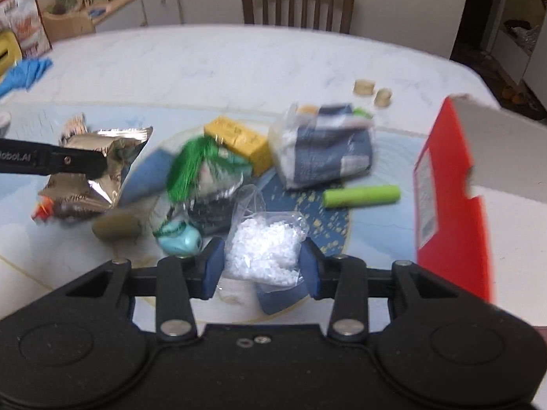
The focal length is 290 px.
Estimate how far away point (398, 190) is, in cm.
27.6
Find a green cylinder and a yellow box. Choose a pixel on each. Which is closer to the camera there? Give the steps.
Green cylinder: pixel (361, 197), depth: about 27.4 cm
Yellow box: pixel (240, 139), depth: about 30.5 cm
Compare the depths: 27.4 < 30.5
Closer to the camera: green cylinder
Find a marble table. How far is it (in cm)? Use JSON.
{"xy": [211, 64], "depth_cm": 47.5}
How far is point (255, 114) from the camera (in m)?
0.383
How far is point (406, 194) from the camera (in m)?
0.292
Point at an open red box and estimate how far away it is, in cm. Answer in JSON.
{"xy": [454, 194], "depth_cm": 19.2}
